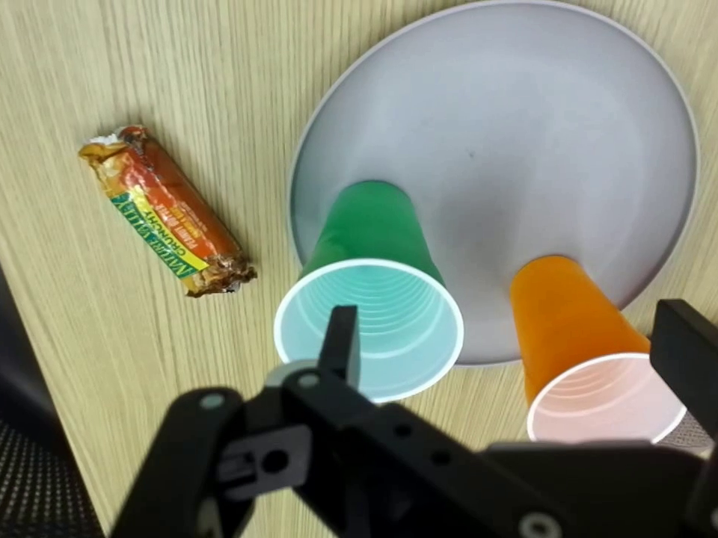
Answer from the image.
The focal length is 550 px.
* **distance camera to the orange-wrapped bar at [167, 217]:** 34.1 cm
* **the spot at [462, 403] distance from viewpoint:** 47.2 cm
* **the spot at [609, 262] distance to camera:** 38.3 cm
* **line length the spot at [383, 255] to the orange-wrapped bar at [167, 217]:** 16.2 cm
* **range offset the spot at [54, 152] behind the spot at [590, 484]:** 26.7 cm
